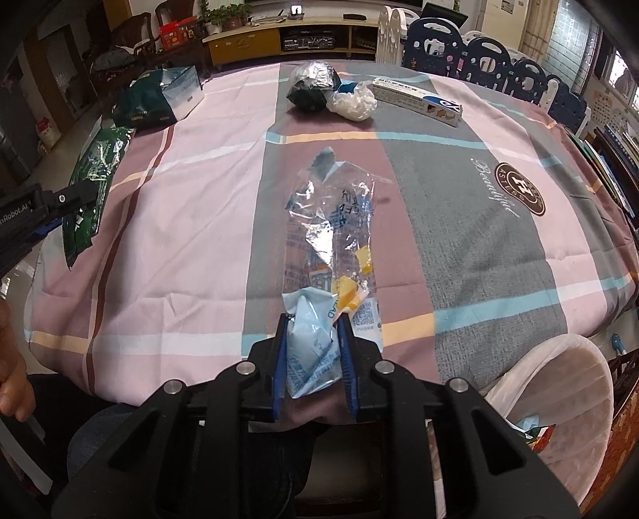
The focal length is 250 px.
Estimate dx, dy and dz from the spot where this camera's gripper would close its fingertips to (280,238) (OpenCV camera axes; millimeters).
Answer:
(-28, -52, 48)

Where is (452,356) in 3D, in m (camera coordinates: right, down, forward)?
(0.087, 0.063, 0.132)

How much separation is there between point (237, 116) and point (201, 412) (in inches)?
12.68

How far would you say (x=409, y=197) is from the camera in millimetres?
195

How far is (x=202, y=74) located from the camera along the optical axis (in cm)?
159.9

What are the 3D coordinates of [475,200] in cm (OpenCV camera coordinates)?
(15.1, -5.6, 19.4)

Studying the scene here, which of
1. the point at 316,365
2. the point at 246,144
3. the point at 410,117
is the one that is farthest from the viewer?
the point at 410,117

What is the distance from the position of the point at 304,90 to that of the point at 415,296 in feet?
0.79

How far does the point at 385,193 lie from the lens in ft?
0.65

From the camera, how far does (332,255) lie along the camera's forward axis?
12.6 centimetres

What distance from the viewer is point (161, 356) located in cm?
13.4

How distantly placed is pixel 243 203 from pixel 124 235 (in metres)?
0.13

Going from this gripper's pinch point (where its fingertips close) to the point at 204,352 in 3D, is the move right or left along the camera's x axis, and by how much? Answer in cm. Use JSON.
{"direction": "left", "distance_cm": 7.3}

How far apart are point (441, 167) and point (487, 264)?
11.2 centimetres

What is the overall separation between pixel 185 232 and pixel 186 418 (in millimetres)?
161

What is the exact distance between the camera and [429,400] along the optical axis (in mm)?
63

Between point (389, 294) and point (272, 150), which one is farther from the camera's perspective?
point (272, 150)

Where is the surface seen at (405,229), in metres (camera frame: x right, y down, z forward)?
(0.068, -0.023, 0.179)

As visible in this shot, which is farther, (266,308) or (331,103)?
(331,103)

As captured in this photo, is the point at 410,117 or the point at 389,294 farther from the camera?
the point at 410,117

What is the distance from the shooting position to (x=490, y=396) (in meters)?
0.11

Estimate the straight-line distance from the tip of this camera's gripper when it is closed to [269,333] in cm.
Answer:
3.5

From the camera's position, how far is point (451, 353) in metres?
0.13

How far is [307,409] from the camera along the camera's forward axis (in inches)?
4.85

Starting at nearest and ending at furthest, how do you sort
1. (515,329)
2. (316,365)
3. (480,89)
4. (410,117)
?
(316,365), (515,329), (410,117), (480,89)

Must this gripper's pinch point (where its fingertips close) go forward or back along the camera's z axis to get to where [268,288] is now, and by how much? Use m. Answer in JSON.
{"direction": "forward", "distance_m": 0.030}

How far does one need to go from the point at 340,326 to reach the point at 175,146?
0.29m
